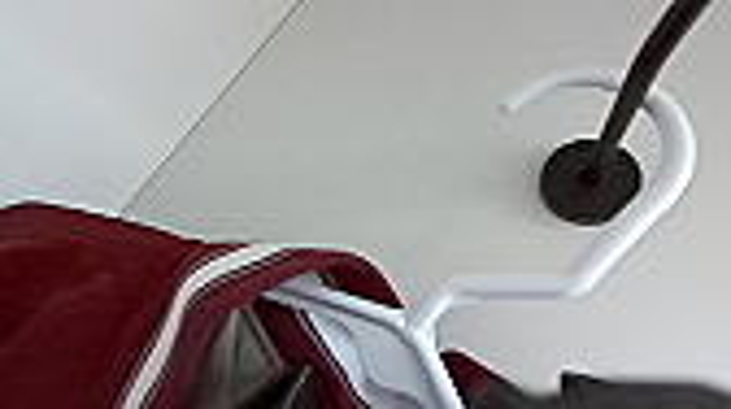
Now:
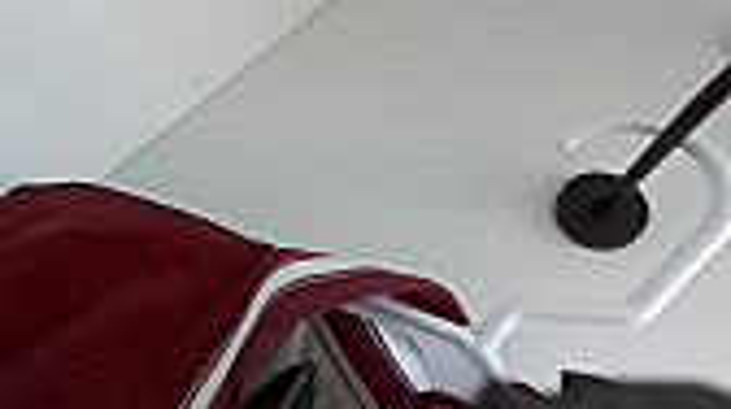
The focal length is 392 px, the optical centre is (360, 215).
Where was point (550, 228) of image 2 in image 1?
[537, 207]
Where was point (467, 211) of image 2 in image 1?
[451, 199]
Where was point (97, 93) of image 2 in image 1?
[99, 138]
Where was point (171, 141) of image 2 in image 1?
[173, 169]
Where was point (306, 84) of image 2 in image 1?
[288, 95]
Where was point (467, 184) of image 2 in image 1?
[449, 172]
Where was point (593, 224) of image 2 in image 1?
[579, 196]
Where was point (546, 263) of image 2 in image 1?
[534, 242]
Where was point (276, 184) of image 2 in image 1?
[269, 197]
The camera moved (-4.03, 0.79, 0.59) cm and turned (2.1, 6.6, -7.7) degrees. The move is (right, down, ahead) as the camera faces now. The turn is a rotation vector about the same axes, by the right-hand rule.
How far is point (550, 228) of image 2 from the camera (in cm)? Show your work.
Match in image 1: (537, 207)
Lens distortion: small
Corrected for the turn = (537, 207) rotated by (-2.1, -6.6, 7.7) degrees = (484, 241)
Parallax in x = 484 - 550 = -66 px
Pixels from centre = 484 - 360 = 124 px
Depth = (focal length * move right - pixels from centre * move ahead) / parallax = (392 * (-4.03) - 124 * 0.59) / (-66) = (-1579.76 - 73.16) / (-66) = -1652.92 / (-66) = 25.0 cm
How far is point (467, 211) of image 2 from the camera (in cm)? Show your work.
Match in image 1: (451, 199)
Lens distortion: small
Corrected for the turn = (451, 199) rotated by (-2.1, -6.6, 7.7) degrees = (405, 223)
Parallax in x = 405 - 467 = -62 px
Pixels from centre = 405 - 360 = 45 px
Depth = (focal length * move right - pixels from centre * move ahead) / parallax = (392 * (-4.03) - 45 * 0.59) / (-62) = (-1579.76 - 26.55) / (-62) = -1606.31 / (-62) = 25.9 cm
